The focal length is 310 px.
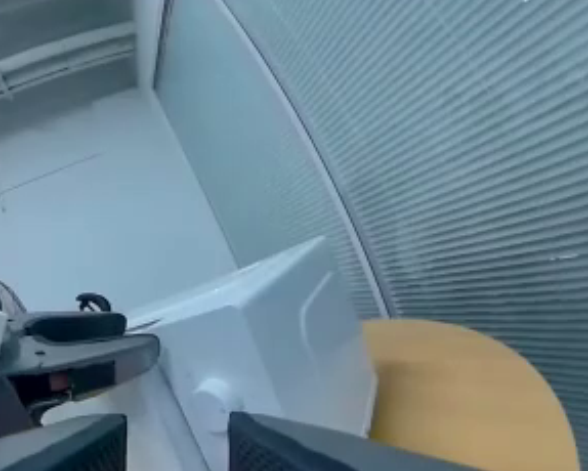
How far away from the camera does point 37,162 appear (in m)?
1.672

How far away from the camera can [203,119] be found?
5.142 feet

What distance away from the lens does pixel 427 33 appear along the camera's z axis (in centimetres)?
63.7

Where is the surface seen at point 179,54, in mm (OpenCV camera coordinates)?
(-546, -992, 1471)

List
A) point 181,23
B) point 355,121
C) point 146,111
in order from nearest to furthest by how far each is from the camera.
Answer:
1. point 355,121
2. point 181,23
3. point 146,111

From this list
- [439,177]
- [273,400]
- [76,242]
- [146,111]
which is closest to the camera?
[273,400]

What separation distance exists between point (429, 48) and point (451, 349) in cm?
59.2

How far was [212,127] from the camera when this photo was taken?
1540 mm

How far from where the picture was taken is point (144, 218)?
1.910 metres

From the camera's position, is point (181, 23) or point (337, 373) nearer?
point (337, 373)

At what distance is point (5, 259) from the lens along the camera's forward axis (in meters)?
1.434

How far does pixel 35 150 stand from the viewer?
168.2 cm

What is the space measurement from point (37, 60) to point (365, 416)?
7.693 feet

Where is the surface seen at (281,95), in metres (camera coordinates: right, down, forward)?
(-0.022, -0.476, 1.044)

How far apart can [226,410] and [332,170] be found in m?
0.924

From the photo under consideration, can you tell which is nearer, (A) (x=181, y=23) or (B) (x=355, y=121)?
(B) (x=355, y=121)

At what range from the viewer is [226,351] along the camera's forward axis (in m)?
0.203

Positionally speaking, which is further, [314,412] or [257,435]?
[314,412]

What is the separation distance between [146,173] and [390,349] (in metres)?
1.965

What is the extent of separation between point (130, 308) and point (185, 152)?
1106 mm

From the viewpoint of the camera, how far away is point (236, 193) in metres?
1.599

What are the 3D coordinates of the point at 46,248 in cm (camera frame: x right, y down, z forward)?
(-159.1, 6.9, 158.3)

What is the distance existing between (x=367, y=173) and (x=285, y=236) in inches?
21.30
